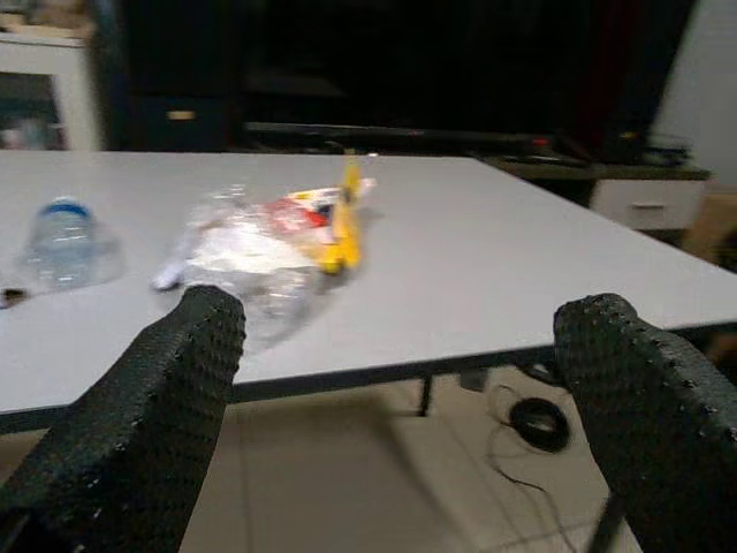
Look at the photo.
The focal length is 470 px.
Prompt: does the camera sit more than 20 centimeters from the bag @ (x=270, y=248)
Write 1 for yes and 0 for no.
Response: 1

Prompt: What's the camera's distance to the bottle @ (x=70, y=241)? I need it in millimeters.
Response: 396

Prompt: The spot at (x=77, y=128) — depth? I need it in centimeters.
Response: 112.8

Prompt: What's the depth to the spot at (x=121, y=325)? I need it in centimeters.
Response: 33.9

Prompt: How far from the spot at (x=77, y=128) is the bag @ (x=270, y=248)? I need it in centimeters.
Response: 104.1

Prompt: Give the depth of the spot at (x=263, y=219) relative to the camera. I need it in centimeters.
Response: 40.2

